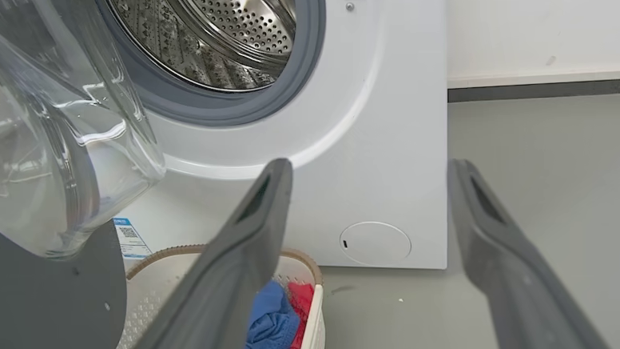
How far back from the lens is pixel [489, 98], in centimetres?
The camera is 103.4 centimetres from pixel [489, 98].
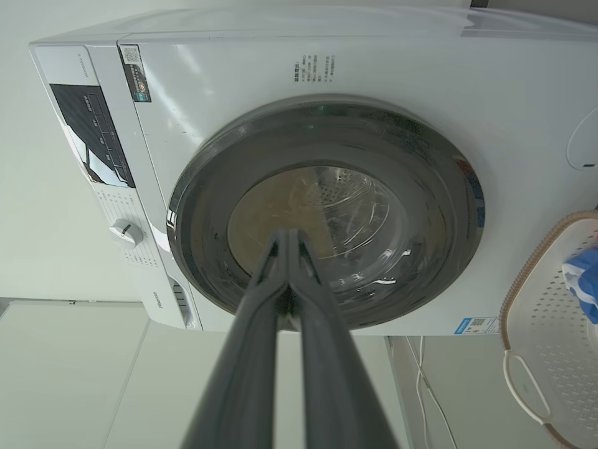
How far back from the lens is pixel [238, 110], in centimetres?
The camera is 38.5 centimetres from pixel [238, 110].
